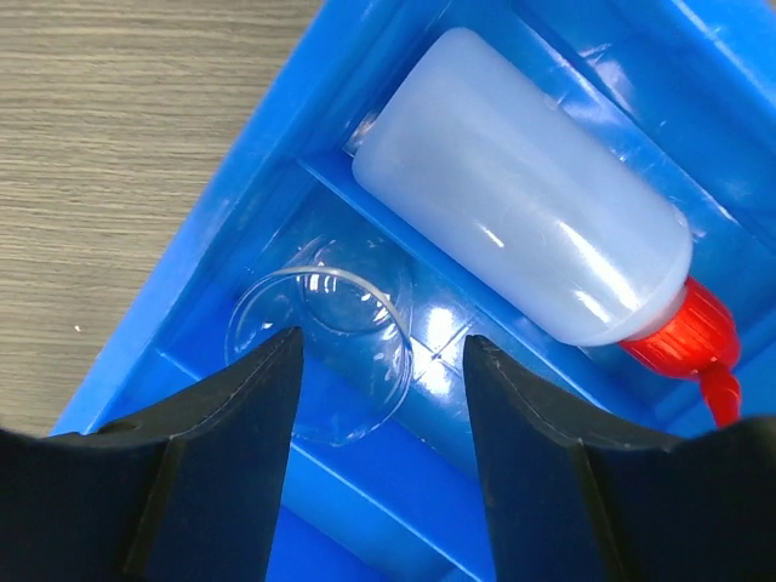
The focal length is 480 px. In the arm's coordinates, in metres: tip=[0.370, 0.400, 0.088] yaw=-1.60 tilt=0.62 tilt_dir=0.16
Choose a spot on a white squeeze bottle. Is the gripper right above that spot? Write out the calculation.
White squeeze bottle: pixel (469, 152)
Going straight down, the gripper lands at: (401, 297)
Offset right in the image ~ 0.024 m
Offset up in the image ~ 0.060 m
Image right, in the arm's axes = (cos(yaw), sin(yaw)) = (cos(-1.60), sin(-1.60)) = (-0.029, -1.000)
Image up, in the arm's axes = (-sin(yaw), cos(yaw)) = (1.000, -0.029)
Move = offset right * image right + offset up * image up = 0.024 * (-0.029, -1.000) + 0.060 * (1.000, -0.029) = (0.059, -0.026) m
New position = tip + move = (0.370, 0.400) + (0.059, -0.026) = (0.429, 0.374) m
Distance to move = sqrt(0.059**2 + (-0.026)**2) = 0.064 m
Lined up (within 0.02 m)? 0.064 >= 0.02, so no
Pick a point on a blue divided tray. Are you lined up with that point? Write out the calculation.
Blue divided tray: pixel (594, 55)
Going straight down, the gripper lands at: (401, 297)
Offset right in the image ~ 0.068 m
Offset up in the image ~ 0.095 m
Image right, in the arm's axes = (cos(yaw), sin(yaw)) = (cos(-1.60), sin(-1.60)) = (-0.029, -1.000)
Image up, in the arm's axes = (-sin(yaw), cos(yaw)) = (1.000, -0.029)
Move = offset right * image right + offset up * image up = 0.068 * (-0.029, -1.000) + 0.095 * (1.000, -0.029) = (0.093, -0.071) m
New position = tip + move = (0.370, 0.400) + (0.093, -0.071) = (0.463, 0.329) m
Distance to move = sqrt(0.093**2 + (-0.071)**2) = 0.117 m
Lined up (within 0.02 m)? 0.117 >= 0.02, so no
